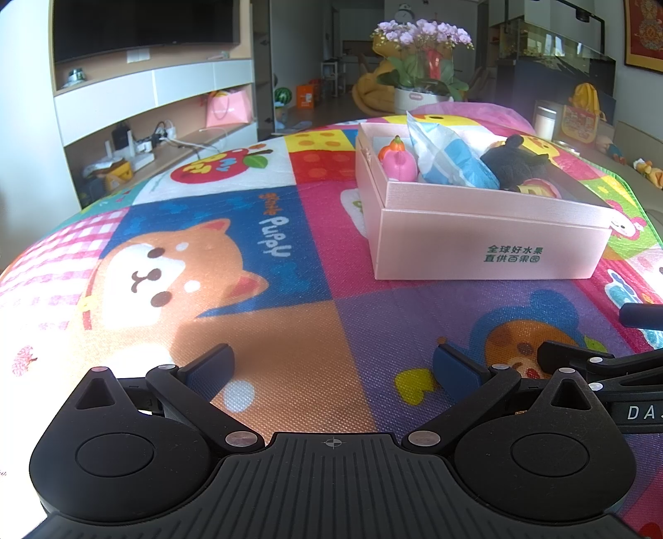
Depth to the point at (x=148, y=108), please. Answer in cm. About 110.3 cm
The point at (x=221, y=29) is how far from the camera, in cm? About 153.4 cm
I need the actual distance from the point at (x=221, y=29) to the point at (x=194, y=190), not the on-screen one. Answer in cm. About 207.4 cm
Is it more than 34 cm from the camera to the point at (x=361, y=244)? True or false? False
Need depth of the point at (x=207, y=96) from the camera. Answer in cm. About 179.2 cm
